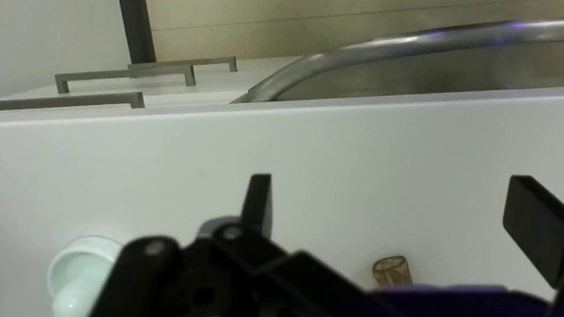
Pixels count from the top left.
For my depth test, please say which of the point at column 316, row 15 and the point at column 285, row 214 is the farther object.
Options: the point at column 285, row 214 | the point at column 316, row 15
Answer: the point at column 316, row 15
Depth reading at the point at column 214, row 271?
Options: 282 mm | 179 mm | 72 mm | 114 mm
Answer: 114 mm
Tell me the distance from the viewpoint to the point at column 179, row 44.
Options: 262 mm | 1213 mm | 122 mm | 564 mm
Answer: 1213 mm
